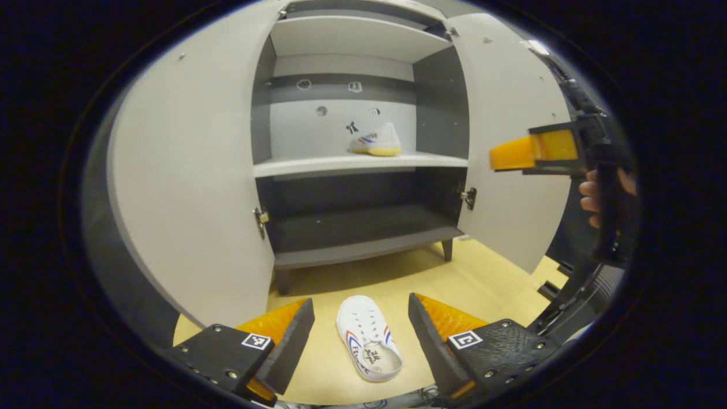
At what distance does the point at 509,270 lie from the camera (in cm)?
42.5

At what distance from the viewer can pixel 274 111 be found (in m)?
0.44

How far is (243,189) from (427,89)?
24.43 inches

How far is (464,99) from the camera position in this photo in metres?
0.36

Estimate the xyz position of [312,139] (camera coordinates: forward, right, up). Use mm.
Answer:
(514, -152, 225)

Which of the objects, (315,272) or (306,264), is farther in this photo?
(315,272)

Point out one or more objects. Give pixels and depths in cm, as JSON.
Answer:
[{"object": "open shoe cabinet", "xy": [361, 165], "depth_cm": 29.7}]

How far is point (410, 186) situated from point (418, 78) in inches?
18.38

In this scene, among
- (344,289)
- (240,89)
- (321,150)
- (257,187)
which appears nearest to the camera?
(240,89)

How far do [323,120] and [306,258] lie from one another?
44.0cm

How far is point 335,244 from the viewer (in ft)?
1.29

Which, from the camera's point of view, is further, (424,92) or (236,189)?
(424,92)

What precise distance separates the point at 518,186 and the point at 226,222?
1.579 ft

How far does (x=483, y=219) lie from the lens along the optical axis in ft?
1.23

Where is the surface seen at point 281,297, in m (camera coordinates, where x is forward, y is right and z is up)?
(0.361, -0.194, -0.251)

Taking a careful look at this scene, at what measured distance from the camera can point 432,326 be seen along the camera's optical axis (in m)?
0.09

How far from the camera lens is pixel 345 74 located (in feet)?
1.47

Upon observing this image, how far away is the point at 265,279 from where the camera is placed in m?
0.26
